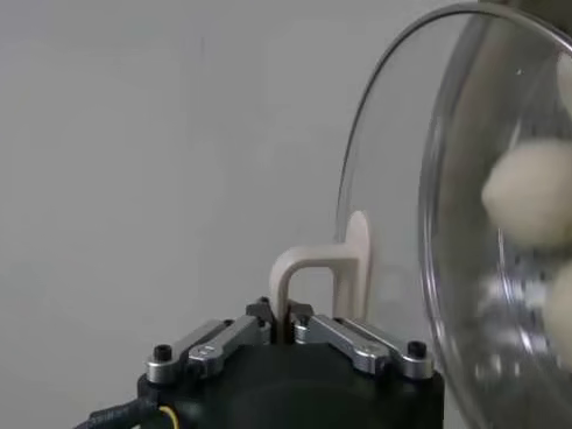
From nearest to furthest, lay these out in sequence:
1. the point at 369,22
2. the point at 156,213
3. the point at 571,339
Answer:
the point at 571,339, the point at 369,22, the point at 156,213

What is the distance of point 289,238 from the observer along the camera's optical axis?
52.1cm

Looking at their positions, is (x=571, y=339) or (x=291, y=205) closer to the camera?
(x=571, y=339)

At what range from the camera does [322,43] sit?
0.476 m

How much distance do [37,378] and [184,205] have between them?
365mm

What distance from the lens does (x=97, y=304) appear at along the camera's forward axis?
538 millimetres

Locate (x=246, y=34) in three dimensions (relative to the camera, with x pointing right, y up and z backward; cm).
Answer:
(-5.0, 22.3, -47.3)

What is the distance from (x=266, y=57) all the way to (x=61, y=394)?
58.1cm

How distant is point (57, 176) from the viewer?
0.503 metres

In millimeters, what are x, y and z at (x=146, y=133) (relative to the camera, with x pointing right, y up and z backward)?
(-185, 107, -494)

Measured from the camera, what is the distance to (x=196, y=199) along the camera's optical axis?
0.511 meters

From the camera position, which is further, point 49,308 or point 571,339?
point 49,308

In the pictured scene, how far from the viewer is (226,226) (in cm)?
51.8

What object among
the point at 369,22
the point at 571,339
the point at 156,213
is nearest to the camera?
the point at 571,339

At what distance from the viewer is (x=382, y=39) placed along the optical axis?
1.562 feet

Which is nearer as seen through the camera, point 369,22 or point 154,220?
point 369,22

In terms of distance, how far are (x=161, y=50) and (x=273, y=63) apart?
0.143 meters

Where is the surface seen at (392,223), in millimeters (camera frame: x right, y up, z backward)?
(136, -11, -507)

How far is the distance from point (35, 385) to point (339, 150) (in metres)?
0.578

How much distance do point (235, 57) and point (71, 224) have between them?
0.320m

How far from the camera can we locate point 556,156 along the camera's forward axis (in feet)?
0.884

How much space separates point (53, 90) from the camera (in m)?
0.483

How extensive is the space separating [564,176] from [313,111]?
0.292 metres
